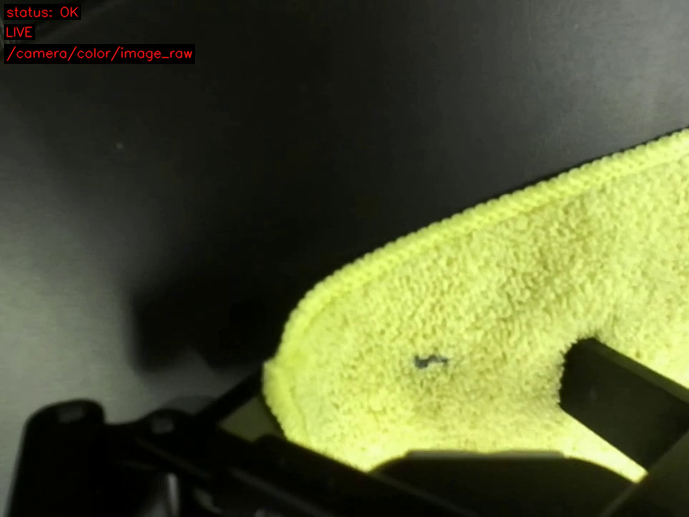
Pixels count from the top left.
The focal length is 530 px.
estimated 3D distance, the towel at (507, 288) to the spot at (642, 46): 0.06 m.
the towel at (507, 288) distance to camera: 0.14 m.
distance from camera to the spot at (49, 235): 0.12 m.
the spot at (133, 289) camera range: 0.13 m.
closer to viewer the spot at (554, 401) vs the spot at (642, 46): The spot at (642, 46).
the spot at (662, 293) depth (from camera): 0.14 m.
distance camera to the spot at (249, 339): 0.14 m.
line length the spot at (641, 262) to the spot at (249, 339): 0.10 m.
